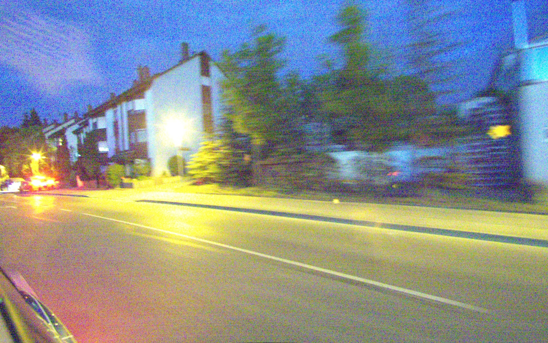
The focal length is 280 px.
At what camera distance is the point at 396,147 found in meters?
10.0

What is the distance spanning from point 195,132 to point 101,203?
42.8ft

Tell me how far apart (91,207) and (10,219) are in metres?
3.69

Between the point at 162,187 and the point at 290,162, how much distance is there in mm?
13822

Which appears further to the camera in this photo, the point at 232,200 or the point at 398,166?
the point at 232,200

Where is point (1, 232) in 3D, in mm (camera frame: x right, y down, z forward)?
(-7443, 1663, 7911)

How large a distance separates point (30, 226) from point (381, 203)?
11.3 metres

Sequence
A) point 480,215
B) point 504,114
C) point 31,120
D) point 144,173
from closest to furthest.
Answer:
point 480,215, point 504,114, point 144,173, point 31,120

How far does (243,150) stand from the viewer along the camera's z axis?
61.6 feet

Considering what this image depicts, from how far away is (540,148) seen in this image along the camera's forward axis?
44.2ft

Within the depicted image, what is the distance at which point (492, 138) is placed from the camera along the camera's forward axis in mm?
16736

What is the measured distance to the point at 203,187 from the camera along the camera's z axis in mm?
17339

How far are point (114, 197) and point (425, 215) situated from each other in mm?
18933

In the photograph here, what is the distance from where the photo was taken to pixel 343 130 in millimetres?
25618

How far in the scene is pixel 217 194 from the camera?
1542 centimetres

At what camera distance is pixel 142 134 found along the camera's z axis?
28.3 metres

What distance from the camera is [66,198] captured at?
20.9 m

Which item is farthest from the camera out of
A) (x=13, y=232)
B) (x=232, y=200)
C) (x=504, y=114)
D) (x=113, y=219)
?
(x=504, y=114)

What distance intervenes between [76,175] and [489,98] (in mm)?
39695

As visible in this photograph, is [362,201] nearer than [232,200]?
Yes

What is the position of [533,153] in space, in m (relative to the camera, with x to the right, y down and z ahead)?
(12.59, -0.80, 13.61)

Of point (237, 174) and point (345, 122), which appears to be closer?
point (237, 174)

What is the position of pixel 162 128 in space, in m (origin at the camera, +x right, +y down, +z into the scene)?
(-9.37, -3.58, 24.82)
